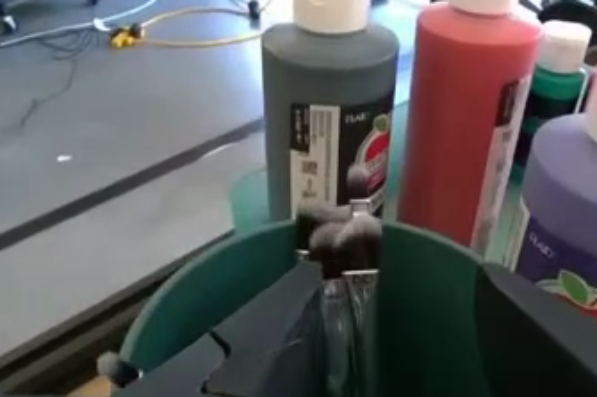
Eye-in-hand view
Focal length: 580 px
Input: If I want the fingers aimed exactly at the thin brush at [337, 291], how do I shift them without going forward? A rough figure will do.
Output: 1 cm to the left, 1 cm down
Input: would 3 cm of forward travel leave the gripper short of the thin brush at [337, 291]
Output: No
